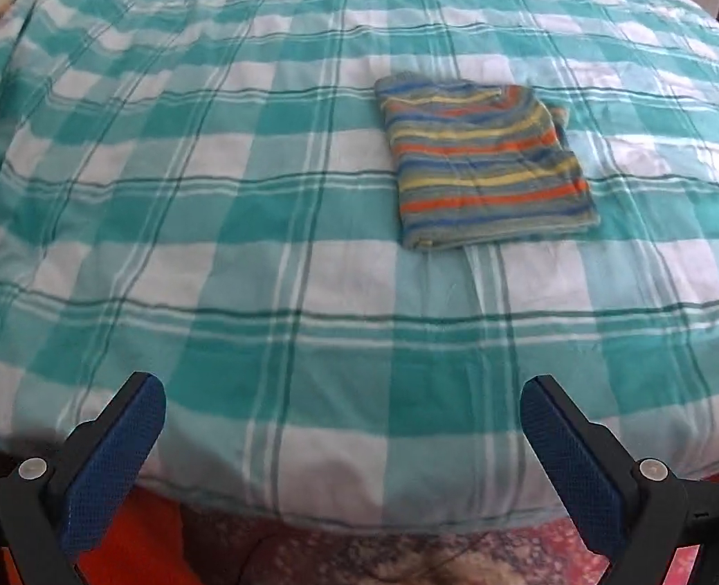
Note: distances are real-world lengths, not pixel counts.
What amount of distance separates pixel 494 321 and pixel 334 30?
552 mm

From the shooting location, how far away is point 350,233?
0.39m

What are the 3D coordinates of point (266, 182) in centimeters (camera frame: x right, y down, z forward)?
(-10.0, -11.8, 44.2)

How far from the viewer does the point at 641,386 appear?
0.916 feet

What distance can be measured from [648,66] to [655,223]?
0.36 meters

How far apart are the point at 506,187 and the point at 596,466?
1.173 ft

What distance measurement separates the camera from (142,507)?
27.4cm

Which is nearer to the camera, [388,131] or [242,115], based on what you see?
[388,131]

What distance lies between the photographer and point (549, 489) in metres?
0.26

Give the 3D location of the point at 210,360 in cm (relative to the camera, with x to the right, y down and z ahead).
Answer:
(-12.1, 5.7, 33.2)

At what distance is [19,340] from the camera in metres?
0.34

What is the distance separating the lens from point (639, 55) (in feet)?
1.71

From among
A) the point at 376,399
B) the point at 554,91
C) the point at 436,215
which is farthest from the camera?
the point at 554,91

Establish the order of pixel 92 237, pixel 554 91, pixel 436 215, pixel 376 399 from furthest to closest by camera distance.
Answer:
1. pixel 554 91
2. pixel 92 237
3. pixel 436 215
4. pixel 376 399

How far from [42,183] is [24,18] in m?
0.41

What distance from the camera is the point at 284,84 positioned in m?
0.54

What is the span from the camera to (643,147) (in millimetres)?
427

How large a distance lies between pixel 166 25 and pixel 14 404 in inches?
29.83

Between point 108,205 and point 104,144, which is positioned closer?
point 108,205

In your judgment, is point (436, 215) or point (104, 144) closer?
point (436, 215)

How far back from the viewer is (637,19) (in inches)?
23.35

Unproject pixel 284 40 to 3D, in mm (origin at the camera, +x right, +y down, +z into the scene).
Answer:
(-122, -412, 607)

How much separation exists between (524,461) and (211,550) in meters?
0.64
